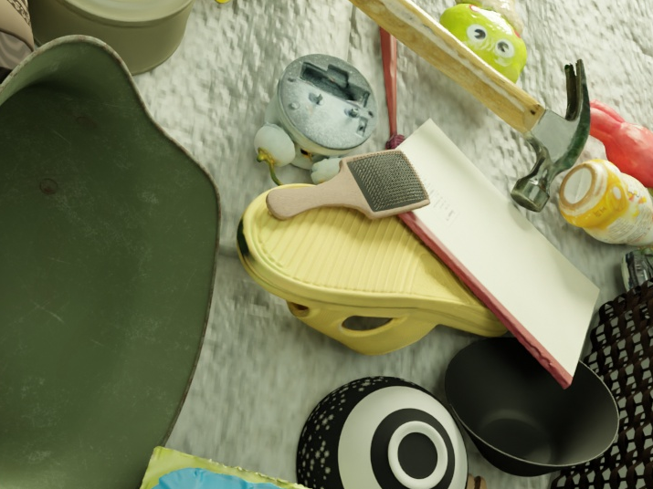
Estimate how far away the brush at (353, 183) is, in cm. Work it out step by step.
Edge pixels: (266, 207), (420, 178)
True size across the view ≈ 10.6 cm
Size in the image = sqrt((420 - 266)^2 + (207 - 178)^2) = 157 px
Focal length ≈ 840 px
Depth = focal length * true size / size in the image = 840 * 10.6 / 157 = 56.7 cm
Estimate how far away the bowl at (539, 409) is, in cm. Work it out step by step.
Edge pixels: (448, 404), (616, 404)
True size across the view ≈ 12.2 cm
Size in the image = 616 - 448 = 168 px
Depth = focal length * true size / size in the image = 840 * 12.2 / 168 = 61.0 cm
